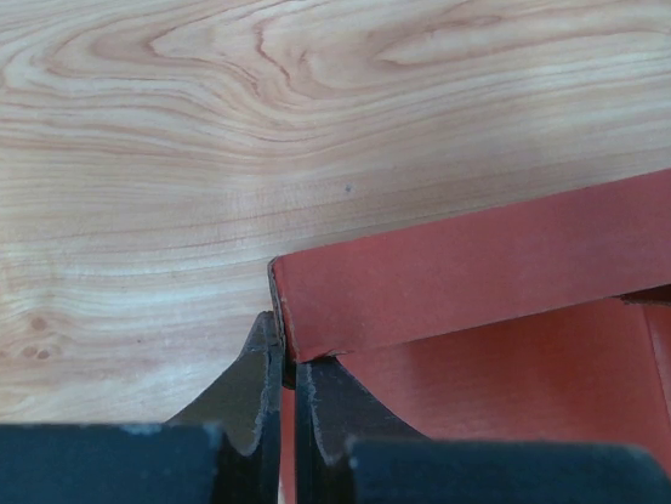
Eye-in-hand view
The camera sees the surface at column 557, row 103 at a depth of 19.8 cm.
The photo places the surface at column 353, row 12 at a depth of 19.3 cm.
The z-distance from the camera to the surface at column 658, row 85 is 20.0 cm.
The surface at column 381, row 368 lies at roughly 18.6 cm from the camera.
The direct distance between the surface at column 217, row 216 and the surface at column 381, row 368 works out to 8.0 cm.
